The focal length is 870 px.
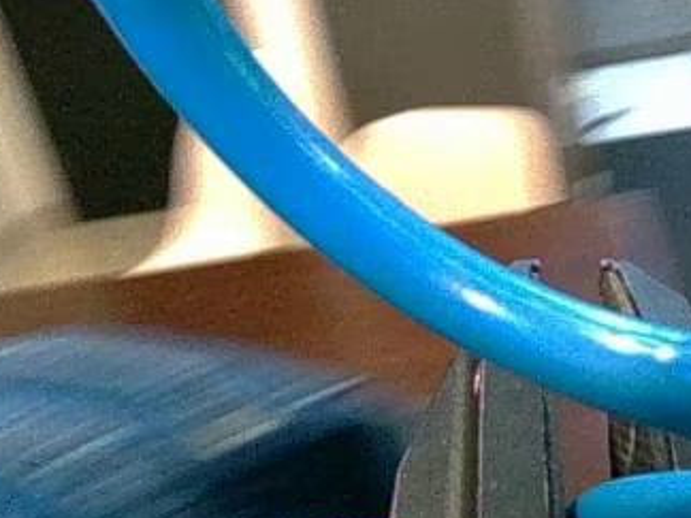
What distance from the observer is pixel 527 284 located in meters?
0.058

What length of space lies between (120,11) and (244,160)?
13 millimetres

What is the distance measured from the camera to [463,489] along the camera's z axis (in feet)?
0.229

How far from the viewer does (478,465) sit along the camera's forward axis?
0.071 metres

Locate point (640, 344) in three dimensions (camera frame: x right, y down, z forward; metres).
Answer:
(0.019, 0.006, 0.056)

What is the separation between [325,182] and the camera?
0.191 feet

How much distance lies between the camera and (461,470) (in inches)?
2.80

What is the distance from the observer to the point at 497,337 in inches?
2.24

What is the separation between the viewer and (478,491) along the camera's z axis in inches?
2.75

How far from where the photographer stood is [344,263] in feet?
0.194

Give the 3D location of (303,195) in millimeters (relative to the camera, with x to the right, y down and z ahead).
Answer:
(-3, -4, 58)

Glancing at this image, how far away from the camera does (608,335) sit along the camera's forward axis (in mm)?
56

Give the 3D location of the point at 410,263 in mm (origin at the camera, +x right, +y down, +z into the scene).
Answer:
(4, 0, 57)
